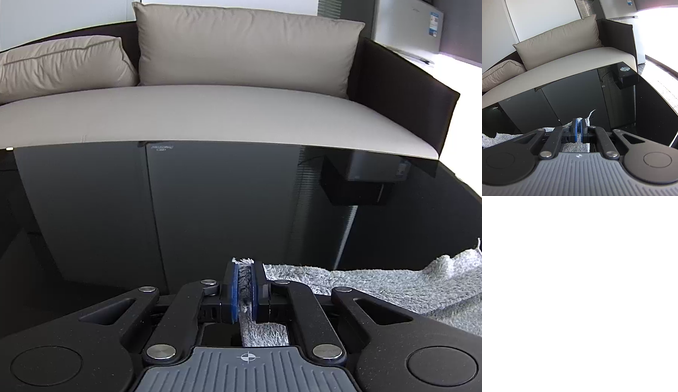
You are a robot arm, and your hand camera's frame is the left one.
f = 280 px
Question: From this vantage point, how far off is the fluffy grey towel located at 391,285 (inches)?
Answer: 8.6 in.

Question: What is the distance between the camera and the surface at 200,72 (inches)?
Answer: 41.6 in.

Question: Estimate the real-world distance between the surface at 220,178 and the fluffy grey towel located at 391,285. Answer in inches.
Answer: 9.7 in.

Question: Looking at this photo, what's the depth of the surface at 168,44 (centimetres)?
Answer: 99.1 cm.

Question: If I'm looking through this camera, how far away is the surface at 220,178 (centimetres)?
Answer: 37.3 cm.

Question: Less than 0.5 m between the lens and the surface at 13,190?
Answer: Yes.

